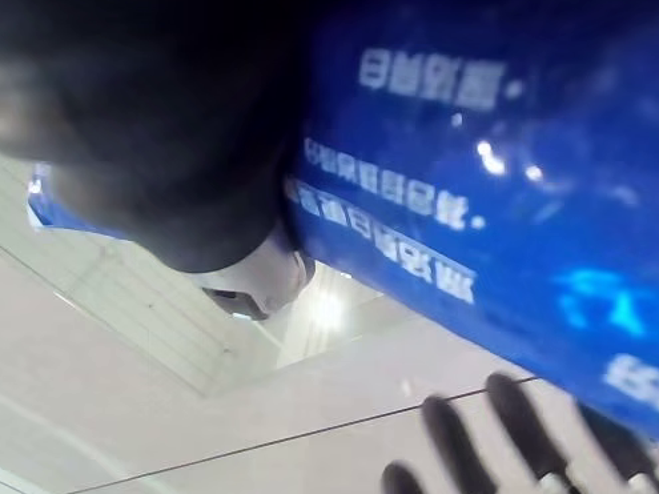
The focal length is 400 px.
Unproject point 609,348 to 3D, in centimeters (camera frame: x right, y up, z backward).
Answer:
(3.3, -1.2, -5.1)

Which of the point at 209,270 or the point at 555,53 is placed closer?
the point at 555,53

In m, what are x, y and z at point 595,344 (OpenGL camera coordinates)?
(0.032, -0.012, -0.051)

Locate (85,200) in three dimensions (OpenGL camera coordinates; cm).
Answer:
(-4.1, 0.8, -6.5)

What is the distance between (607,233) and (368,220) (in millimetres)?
32

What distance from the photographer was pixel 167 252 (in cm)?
7.7

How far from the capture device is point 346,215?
71 mm

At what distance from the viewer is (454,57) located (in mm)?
53

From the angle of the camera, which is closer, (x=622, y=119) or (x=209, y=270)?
(x=622, y=119)

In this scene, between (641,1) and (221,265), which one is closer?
(641,1)

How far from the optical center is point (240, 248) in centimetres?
8.0

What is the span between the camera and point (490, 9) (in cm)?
5.2

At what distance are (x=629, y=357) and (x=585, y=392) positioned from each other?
0.011 m

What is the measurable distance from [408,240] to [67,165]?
0.054 m

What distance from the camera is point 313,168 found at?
70 millimetres

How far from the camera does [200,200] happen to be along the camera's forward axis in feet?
0.219

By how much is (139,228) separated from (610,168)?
69 millimetres

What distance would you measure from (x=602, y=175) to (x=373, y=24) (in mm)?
35

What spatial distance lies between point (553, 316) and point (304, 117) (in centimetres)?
4.7

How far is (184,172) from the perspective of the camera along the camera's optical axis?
0.061 metres

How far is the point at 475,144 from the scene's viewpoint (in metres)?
0.052
